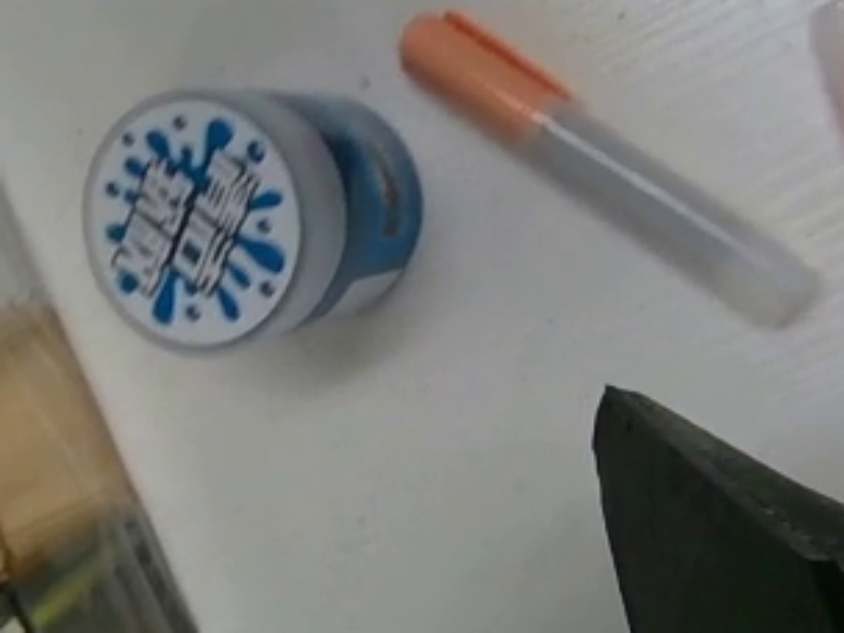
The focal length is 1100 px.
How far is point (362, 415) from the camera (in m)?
0.32
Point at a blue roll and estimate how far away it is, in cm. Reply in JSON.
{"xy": [248, 220], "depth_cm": 25.3}
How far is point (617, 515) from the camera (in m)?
0.14
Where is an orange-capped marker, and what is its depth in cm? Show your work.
Position in the image: (606, 162)
Edges: (409, 26), (801, 313)
Size in the image = √((801 - 409)² + (313 - 26)²) = 486 px
Actual size ≈ 12.1 cm
Depth = focal length × actual size / size in the image = 1100 × 12.1 / 486 = 27.4 cm
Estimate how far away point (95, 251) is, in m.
0.27
